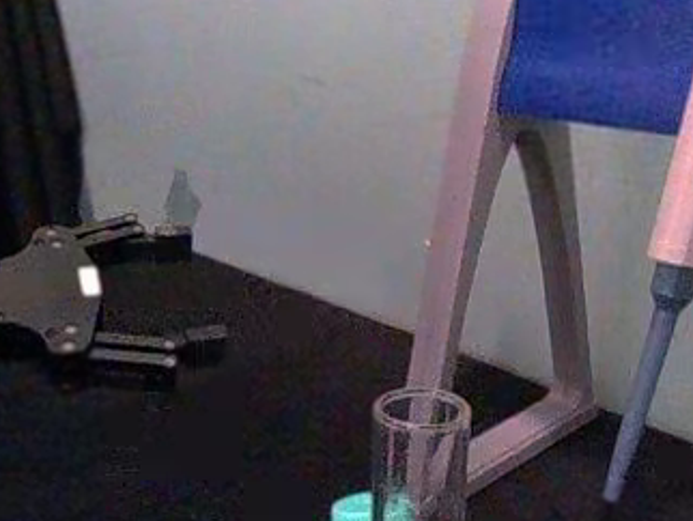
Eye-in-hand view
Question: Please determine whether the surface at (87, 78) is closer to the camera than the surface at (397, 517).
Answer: Nope

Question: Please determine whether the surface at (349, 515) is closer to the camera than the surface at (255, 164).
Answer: Yep

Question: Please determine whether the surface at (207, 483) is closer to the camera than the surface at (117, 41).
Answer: Yep

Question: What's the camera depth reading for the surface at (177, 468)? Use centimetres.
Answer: 49

